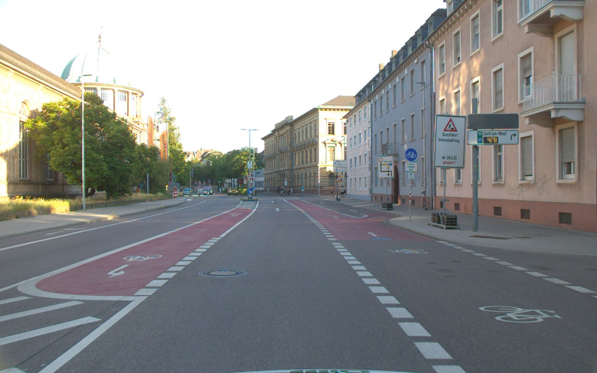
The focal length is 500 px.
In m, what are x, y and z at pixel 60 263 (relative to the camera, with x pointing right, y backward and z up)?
(-5.07, -10.47, -1.60)

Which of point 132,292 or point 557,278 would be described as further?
point 557,278

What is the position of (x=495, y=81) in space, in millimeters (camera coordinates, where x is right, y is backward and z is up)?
(9615, -25137, 4873)

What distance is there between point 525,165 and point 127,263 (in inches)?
712

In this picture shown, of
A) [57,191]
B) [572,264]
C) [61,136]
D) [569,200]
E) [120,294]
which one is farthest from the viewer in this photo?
[57,191]

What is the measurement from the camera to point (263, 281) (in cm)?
819

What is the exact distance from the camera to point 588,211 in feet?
57.1

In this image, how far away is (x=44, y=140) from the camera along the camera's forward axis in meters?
36.7

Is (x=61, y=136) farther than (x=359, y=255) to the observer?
Yes

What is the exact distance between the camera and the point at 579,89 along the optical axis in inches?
709

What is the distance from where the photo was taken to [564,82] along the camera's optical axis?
19132 millimetres

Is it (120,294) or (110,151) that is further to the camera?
(110,151)

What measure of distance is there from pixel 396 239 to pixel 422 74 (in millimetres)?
25113

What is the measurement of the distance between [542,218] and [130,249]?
52.8ft

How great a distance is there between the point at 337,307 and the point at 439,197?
28.5m

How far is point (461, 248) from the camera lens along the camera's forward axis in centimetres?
1301

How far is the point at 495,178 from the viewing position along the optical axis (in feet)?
82.3

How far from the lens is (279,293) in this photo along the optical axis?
285 inches

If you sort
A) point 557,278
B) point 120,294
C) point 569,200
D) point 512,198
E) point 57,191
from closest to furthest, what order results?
point 120,294
point 557,278
point 569,200
point 512,198
point 57,191

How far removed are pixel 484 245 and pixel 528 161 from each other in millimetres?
9697

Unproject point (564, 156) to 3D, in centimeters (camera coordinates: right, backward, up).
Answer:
(998, -1918, 99)

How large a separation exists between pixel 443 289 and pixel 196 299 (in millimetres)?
3637

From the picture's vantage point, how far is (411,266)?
989 centimetres
